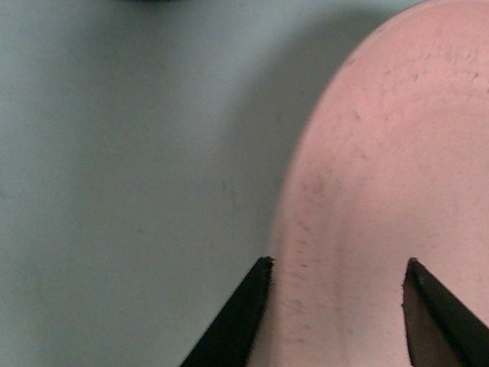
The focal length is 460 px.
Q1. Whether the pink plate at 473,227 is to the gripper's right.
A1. Yes.

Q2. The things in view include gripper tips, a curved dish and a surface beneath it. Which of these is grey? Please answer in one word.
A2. Surface

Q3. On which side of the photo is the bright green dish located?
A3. The right side, but it is pink.

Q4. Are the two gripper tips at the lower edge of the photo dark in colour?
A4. Yes, both gripper tips are dark.

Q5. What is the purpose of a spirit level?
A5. A spirit level is used to check whether a surface is horizontal or vertical.

